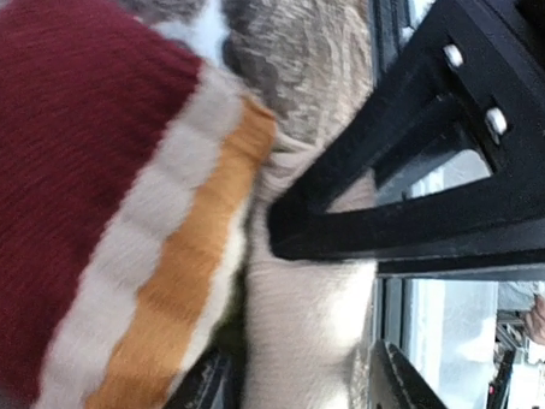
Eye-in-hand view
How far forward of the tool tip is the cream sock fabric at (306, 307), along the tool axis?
About 0.8 centimeters.
